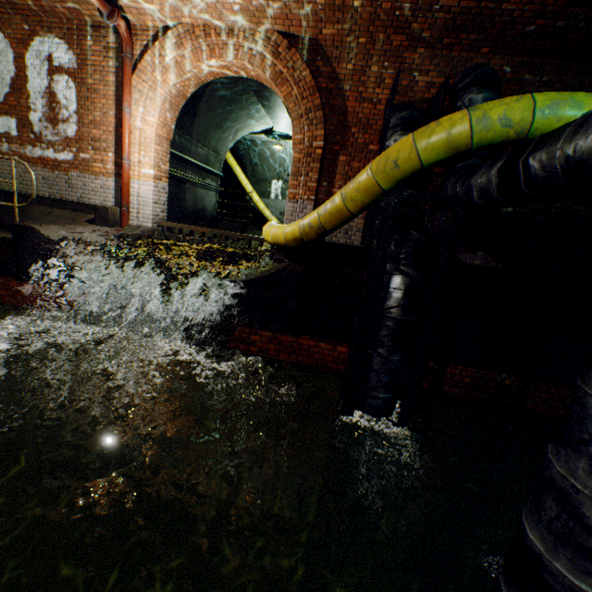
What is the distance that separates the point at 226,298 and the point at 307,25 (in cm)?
528

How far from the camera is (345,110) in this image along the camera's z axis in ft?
19.5

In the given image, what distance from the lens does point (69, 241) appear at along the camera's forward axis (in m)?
5.18

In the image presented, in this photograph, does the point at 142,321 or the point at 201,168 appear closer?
the point at 142,321

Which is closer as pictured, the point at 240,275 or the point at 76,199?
the point at 240,275

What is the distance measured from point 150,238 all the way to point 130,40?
3934mm

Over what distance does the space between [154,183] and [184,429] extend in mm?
5473

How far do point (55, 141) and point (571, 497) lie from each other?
1012 cm

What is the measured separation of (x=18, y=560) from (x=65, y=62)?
31.6ft

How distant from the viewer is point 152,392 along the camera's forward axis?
18.3 ft

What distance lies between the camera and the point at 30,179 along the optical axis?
23.9 feet

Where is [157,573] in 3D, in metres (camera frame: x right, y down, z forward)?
(-2.23, 4.48, 4.77)

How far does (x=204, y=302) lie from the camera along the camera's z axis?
4.71 metres

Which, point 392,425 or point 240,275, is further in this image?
point 240,275

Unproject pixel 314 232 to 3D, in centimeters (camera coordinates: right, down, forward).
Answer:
(26, -93, 434)

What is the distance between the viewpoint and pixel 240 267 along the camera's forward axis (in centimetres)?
606

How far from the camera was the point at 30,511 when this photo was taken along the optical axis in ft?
17.5

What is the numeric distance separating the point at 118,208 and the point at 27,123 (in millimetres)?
3106

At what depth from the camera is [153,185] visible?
691 cm

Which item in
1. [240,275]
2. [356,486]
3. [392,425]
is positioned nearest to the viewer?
[392,425]

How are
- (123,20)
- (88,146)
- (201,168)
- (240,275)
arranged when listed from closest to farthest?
1. (240,275)
2. (123,20)
3. (88,146)
4. (201,168)

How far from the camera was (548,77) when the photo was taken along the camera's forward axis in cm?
534

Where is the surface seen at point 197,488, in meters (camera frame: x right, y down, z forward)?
(-1.88, 3.68, 5.65)
